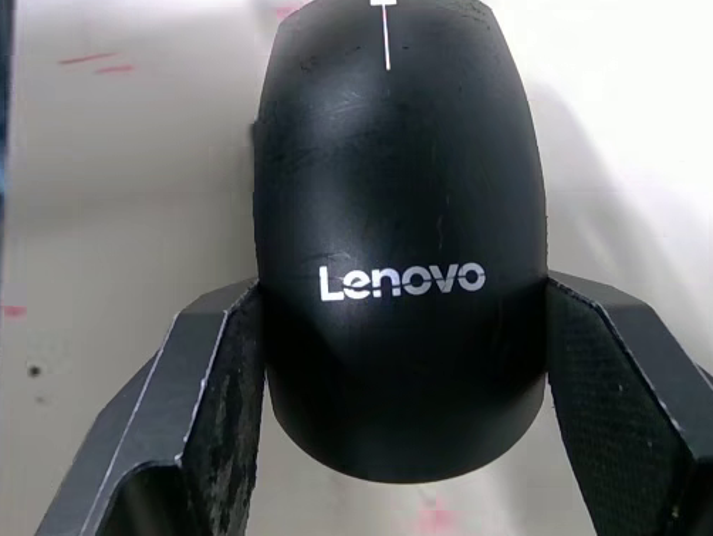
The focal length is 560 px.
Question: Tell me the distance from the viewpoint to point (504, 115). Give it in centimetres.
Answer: 10 cm

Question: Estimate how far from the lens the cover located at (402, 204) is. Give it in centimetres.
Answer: 9 cm

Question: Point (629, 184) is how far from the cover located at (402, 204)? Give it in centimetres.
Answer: 15 cm

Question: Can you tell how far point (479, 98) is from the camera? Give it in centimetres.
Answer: 10 cm

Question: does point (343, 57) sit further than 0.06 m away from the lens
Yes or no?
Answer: Yes

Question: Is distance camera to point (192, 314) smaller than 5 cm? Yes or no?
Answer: No

